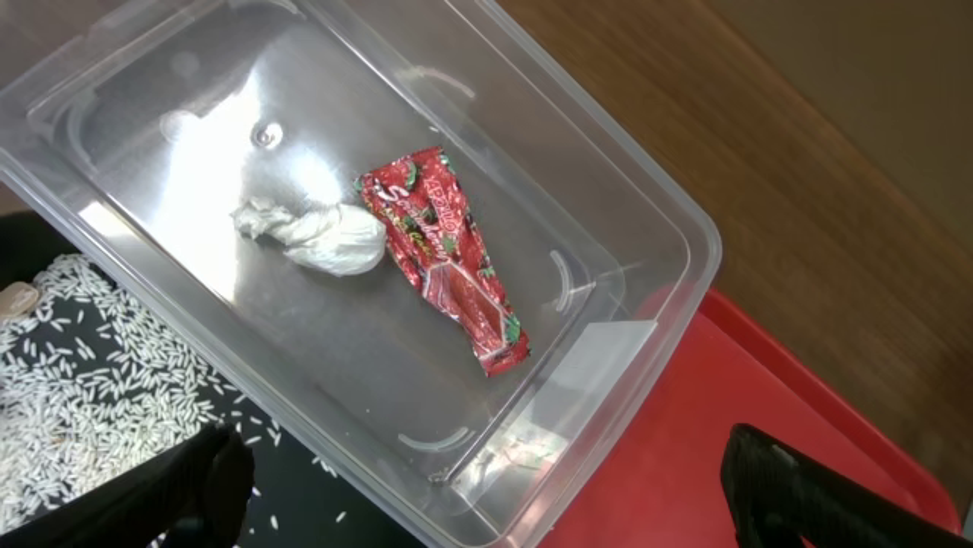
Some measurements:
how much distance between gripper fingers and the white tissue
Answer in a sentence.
The gap between the jaw tips and the white tissue is about 17.6 centimetres.
